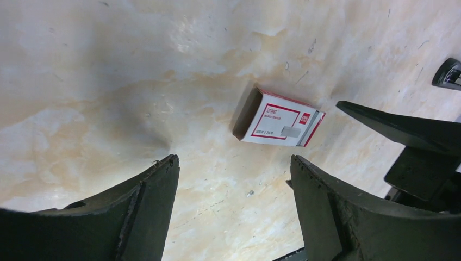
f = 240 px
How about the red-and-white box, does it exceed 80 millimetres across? No
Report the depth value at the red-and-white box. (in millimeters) 179
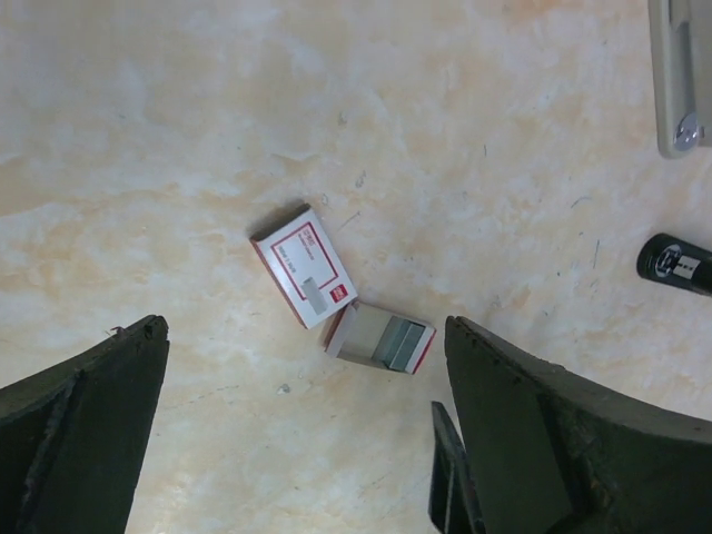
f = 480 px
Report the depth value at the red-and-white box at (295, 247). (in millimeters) 274
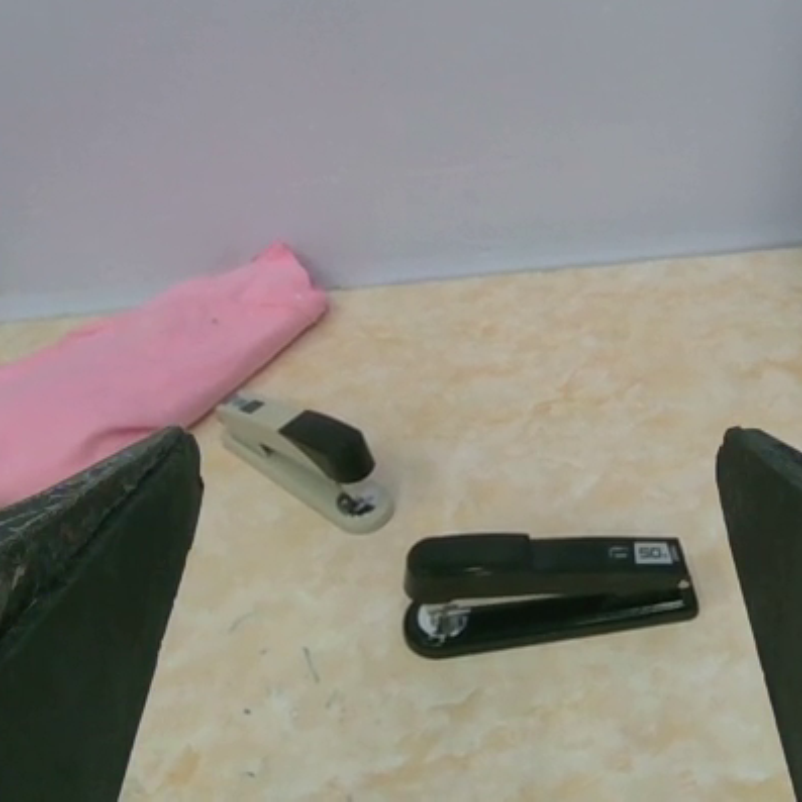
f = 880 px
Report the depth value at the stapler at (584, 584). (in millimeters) 447
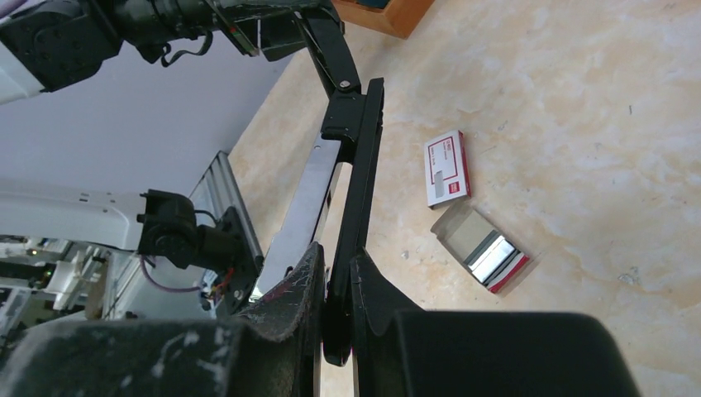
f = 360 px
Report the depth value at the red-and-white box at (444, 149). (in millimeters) 336
